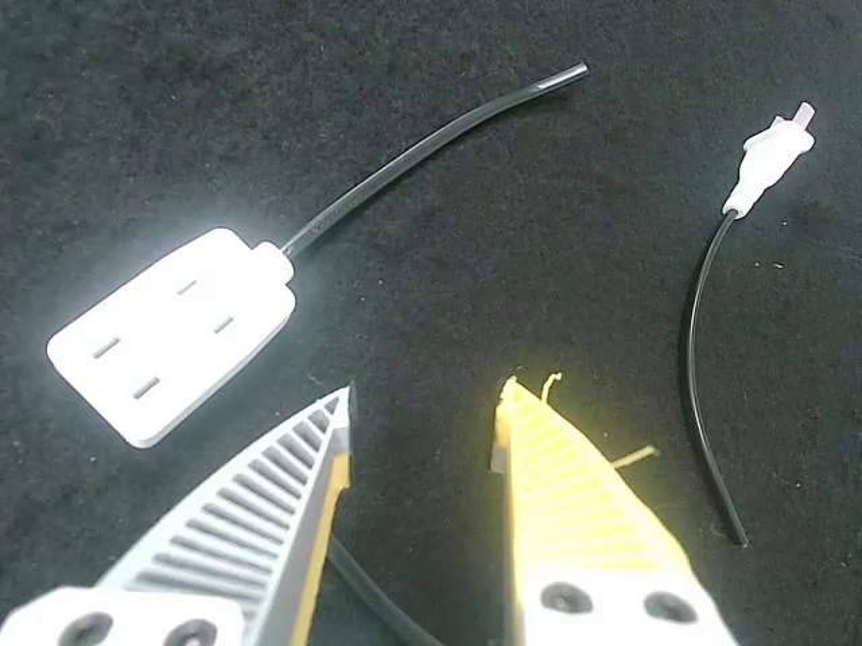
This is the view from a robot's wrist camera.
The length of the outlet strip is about 2.1 inches.
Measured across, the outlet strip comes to 1.1 inches.
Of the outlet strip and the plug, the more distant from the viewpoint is the plug.
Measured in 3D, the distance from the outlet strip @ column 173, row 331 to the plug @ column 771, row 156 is 8.9 inches.
